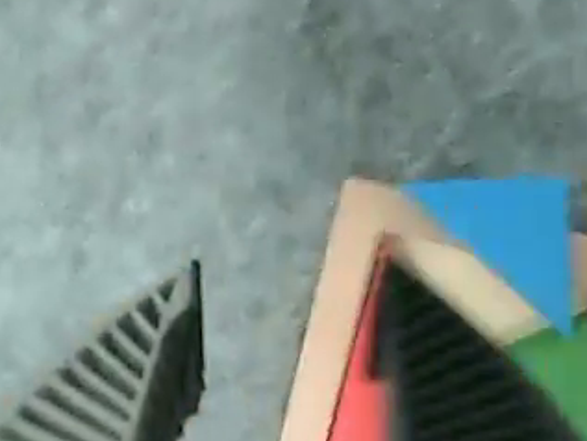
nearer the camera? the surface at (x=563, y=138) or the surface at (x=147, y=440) surface at (x=147, y=440)
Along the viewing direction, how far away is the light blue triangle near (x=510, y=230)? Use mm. 178
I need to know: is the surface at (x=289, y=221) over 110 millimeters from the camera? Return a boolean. true
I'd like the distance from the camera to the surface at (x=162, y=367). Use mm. 103
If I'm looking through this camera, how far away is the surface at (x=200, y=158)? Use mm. 196
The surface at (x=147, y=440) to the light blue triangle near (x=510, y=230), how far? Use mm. 106
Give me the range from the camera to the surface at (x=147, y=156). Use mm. 197
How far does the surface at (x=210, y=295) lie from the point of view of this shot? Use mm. 200
